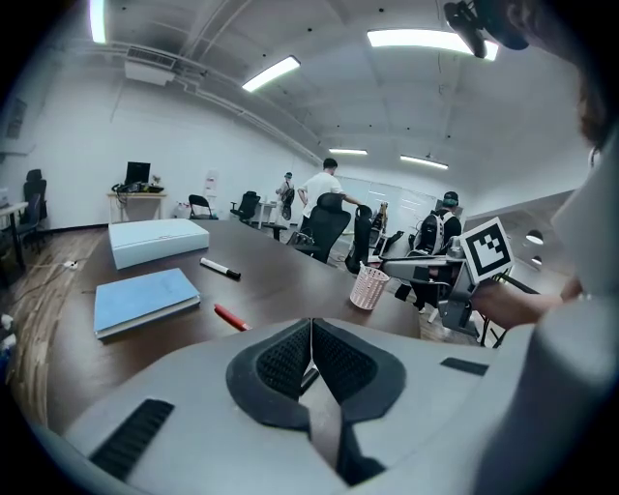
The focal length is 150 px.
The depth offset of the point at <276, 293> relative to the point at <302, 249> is -0.52m.
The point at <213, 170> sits 2.82m from the camera.
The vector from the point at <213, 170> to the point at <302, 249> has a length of 3.46m.
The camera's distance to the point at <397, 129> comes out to 3.09m.
